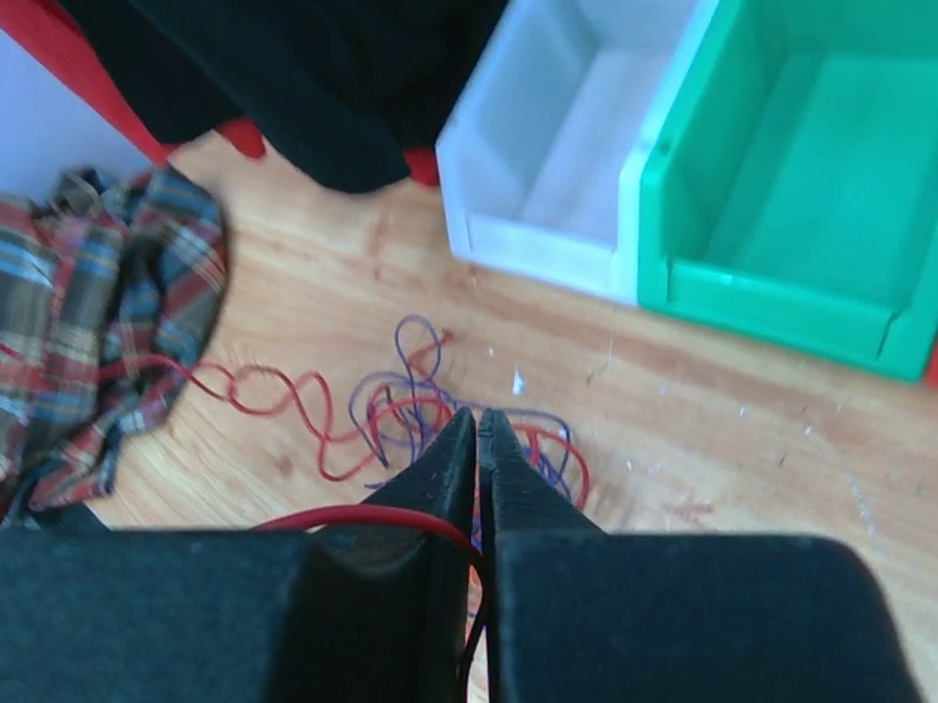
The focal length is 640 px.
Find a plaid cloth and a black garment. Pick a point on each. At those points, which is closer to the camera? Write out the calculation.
Plaid cloth: pixel (81, 278), depth ≈ 45.7 cm
Black garment: pixel (339, 64), depth ≈ 30.4 cm
Comparison: 30.4 < 45.7
Closer: black garment
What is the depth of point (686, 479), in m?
0.299
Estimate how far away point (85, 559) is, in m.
0.033
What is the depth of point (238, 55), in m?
0.246
